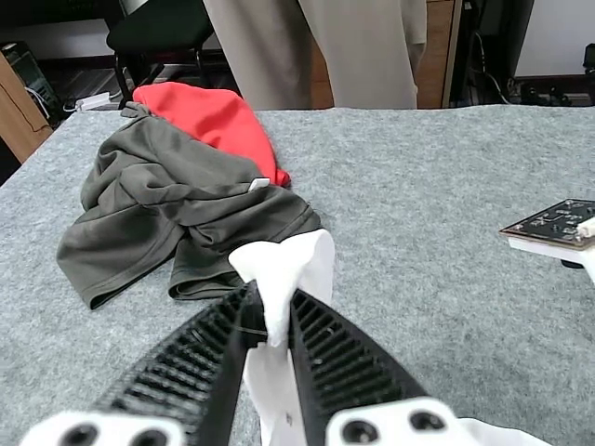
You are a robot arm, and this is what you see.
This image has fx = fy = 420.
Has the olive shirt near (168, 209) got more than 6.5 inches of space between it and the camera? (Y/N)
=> Y
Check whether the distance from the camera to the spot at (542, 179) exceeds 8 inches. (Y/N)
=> Y
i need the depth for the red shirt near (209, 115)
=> 18.3 inches
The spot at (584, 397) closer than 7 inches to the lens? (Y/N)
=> N
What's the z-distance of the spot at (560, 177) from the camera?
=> 14.9 inches
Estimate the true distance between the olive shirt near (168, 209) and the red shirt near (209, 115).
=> 6.7 inches
